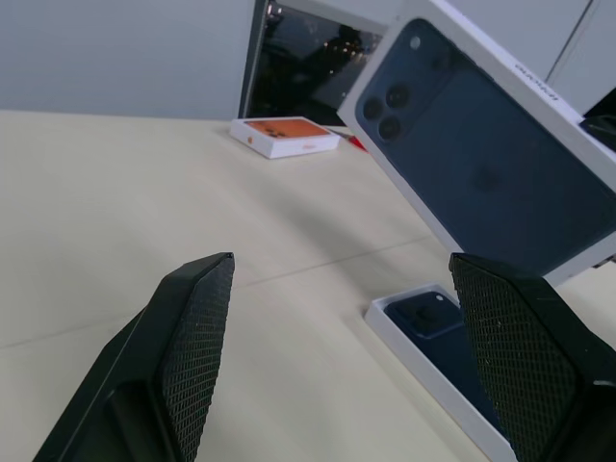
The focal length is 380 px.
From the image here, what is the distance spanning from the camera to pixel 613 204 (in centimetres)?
18.6

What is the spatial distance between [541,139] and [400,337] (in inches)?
6.47

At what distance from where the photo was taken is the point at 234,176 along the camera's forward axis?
486 mm

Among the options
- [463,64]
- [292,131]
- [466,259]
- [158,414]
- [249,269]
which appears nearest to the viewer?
[158,414]

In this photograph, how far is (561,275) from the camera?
20.7 cm

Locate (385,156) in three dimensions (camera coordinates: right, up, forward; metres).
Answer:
(0.053, 0.054, 0.264)

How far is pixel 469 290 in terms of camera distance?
9.3 centimetres

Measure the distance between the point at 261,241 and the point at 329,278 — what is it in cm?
7.9

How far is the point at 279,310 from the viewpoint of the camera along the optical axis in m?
0.30

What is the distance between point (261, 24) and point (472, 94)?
77.4 centimetres

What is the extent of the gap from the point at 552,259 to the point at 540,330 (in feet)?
0.56

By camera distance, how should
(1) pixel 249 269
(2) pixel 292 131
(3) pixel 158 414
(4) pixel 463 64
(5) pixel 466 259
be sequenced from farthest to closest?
(2) pixel 292 131
(1) pixel 249 269
(4) pixel 463 64
(5) pixel 466 259
(3) pixel 158 414

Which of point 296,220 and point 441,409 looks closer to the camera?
point 441,409

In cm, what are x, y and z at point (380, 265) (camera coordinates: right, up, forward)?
(7.4, -3.3, 39.6)

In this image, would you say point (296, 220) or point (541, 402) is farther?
point (296, 220)

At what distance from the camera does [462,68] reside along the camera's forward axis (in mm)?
220

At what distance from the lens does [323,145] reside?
66.6 centimetres

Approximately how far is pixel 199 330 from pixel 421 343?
0.24 m

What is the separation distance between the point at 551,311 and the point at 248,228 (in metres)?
0.34

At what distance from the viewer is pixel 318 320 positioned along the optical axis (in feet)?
0.99

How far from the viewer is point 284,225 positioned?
0.41 m

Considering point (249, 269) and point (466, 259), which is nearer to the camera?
point (466, 259)

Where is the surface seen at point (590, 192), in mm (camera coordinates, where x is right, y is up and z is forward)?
(144, 21, 191)
